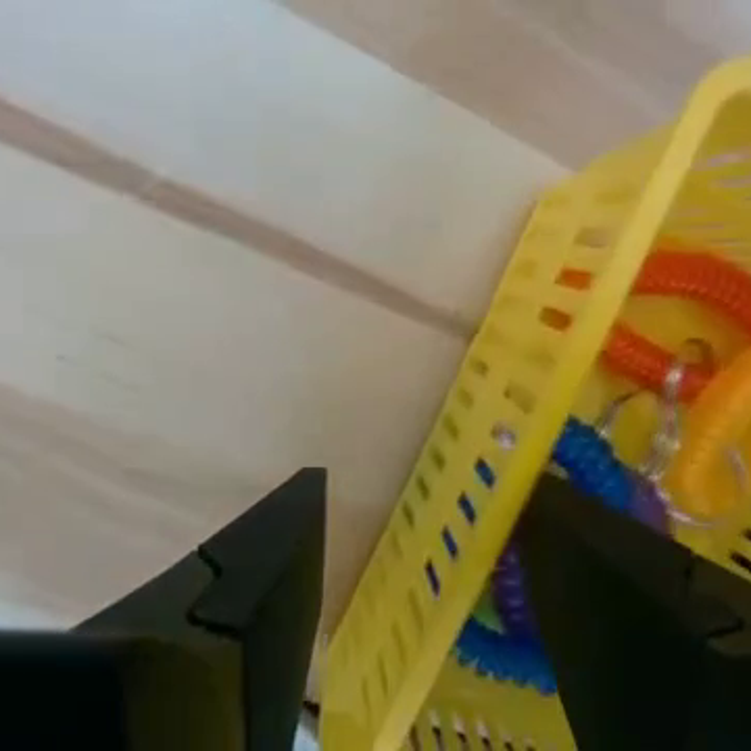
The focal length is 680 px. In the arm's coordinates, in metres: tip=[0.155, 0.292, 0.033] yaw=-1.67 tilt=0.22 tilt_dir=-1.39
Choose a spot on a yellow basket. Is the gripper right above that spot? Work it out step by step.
Yellow basket: at (691, 313)
Going straight down, the gripper lands at: (362, 404)
Offset right in the picture ≈ 0.078 m
Offset up in the picture ≈ 0.018 m
Picture right, in the arm's axes = (cos(yaw), sin(yaw)) = (cos(-1.67), sin(-1.67)) = (-0.099, -0.995)
Picture up, in the arm's axes = (-sin(yaw), cos(yaw)) = (0.995, -0.099)
Move = offset right · picture right + offset up · picture up = 0.078 · (-0.099, -0.995) + 0.018 · (0.995, -0.099) = (0.010, -0.079) m
Goal = tip + move = (0.155, 0.292) + (0.010, -0.079) = (0.165, 0.213) m
Distance to move = √(0.010² + (-0.079)²) = 0.080 m
Lined up (within 0.02 m)? 0.080 ≥ 0.02, so no
